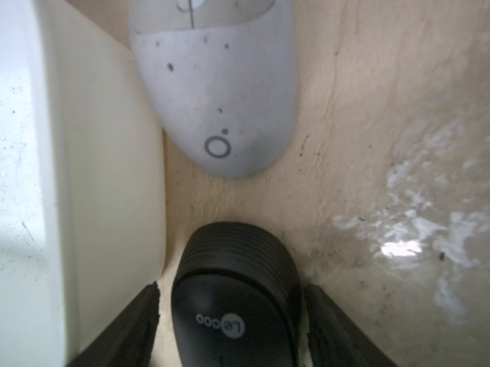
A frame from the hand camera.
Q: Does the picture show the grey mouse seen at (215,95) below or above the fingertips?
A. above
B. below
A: A
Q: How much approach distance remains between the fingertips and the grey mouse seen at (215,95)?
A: 1.5 centimeters
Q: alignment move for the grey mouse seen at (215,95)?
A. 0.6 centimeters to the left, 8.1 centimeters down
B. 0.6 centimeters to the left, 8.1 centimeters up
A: B
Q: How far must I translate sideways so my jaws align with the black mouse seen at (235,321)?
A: 0.1 centimeters to the right
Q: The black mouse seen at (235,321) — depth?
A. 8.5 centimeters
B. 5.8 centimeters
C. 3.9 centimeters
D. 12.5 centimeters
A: A
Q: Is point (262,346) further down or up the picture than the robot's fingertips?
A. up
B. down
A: B
